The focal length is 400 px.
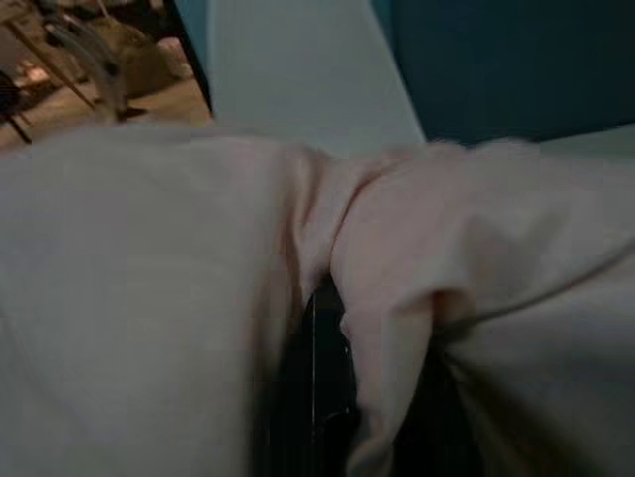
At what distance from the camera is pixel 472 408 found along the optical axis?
0.074 metres

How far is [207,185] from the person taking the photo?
117 millimetres

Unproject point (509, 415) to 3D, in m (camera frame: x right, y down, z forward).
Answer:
(0.034, 0.033, 0.072)

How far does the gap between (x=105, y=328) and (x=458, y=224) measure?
66 mm

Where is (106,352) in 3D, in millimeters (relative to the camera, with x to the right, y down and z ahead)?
(-36, 20, 68)

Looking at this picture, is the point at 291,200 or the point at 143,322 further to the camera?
the point at 291,200

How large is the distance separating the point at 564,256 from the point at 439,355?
27mm

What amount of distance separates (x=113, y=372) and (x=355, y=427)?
0.040 metres

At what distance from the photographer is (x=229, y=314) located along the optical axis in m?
0.076

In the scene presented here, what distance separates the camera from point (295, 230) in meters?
0.106

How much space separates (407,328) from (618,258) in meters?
0.037

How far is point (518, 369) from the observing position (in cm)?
6.8

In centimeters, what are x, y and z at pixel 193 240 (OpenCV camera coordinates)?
(-3.2, 0.2, 10.2)

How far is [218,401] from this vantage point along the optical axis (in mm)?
65

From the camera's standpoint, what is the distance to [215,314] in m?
0.075

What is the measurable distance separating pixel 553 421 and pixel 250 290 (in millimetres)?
60

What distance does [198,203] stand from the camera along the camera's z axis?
0.371ft

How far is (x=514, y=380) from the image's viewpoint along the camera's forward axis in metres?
0.069

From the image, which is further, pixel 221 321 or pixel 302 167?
pixel 302 167

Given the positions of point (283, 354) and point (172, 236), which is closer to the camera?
point (283, 354)
